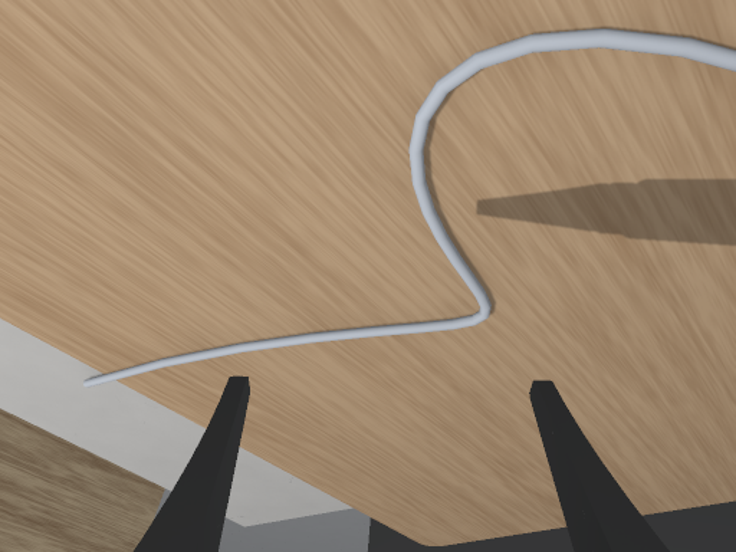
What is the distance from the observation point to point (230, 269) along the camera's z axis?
25.9 cm

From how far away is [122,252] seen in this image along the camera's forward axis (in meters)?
0.26

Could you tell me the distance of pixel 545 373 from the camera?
0.30 meters

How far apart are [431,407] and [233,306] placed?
0.15 metres

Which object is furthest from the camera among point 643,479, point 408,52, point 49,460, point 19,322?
point 49,460

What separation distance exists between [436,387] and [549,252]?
0.13 meters

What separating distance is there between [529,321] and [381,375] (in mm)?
99

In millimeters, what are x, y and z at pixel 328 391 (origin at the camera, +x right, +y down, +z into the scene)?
(-26, 77, 335)

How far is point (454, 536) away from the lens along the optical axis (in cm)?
50.8

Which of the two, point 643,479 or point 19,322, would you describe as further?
point 643,479

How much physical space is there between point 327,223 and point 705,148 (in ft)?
0.50

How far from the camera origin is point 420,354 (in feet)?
0.97

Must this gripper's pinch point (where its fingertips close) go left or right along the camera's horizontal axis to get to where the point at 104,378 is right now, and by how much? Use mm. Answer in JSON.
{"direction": "left", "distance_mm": 184}

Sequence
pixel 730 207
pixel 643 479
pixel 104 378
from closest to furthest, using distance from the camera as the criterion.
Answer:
pixel 730 207 < pixel 104 378 < pixel 643 479

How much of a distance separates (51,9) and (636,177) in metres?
0.22

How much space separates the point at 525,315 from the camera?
0.26m

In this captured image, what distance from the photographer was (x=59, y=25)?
17.8cm

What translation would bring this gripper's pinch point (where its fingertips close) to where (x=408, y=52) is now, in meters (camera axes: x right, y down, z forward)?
(0.008, -0.107, 0.034)

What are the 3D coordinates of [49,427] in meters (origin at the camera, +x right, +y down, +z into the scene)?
(-0.263, 0.125, 0.416)

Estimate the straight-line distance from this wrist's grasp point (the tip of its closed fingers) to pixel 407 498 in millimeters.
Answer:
353

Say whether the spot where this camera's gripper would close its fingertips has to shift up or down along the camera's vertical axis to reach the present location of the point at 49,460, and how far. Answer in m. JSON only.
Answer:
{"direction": "down", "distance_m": 0.187}

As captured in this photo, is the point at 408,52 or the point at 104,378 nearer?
the point at 408,52

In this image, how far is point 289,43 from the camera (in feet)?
0.58

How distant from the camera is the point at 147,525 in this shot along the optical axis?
0.66 m

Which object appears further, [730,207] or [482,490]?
[482,490]

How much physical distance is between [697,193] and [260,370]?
0.25m

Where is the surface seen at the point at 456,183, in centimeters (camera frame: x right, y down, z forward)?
(3.7, -3.9, 21.0)
